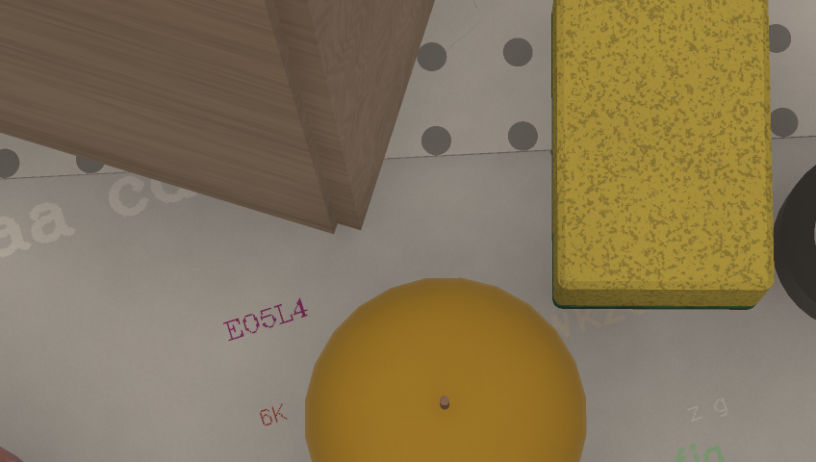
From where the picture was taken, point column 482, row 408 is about 23.2 inches away.
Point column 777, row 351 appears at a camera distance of 26.1 inches.
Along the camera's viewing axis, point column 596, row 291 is 24.8 inches out.
